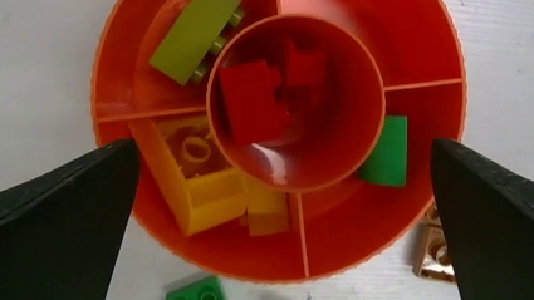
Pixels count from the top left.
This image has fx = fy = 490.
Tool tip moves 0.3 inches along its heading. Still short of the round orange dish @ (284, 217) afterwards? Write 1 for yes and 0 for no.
1
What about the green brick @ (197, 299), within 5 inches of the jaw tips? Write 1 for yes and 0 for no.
0
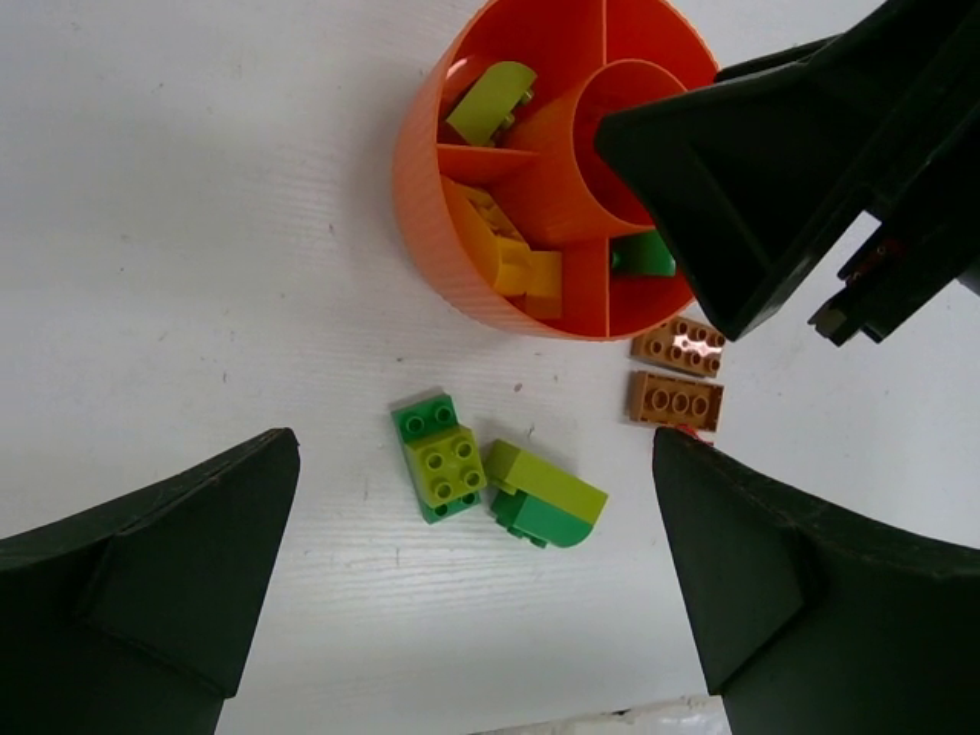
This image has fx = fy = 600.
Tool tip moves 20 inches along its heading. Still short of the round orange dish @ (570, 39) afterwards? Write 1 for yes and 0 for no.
0
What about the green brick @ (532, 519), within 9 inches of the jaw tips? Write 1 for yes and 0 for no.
1
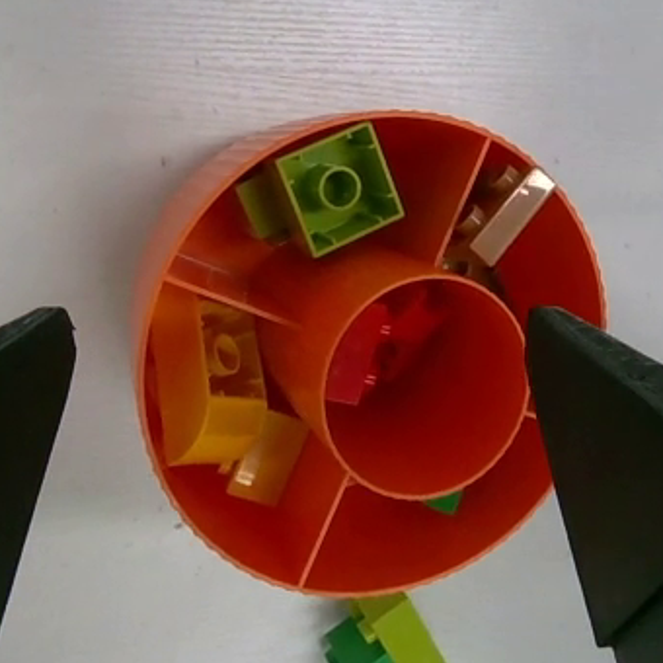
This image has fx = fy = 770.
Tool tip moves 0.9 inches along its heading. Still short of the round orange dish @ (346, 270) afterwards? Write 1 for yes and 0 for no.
1
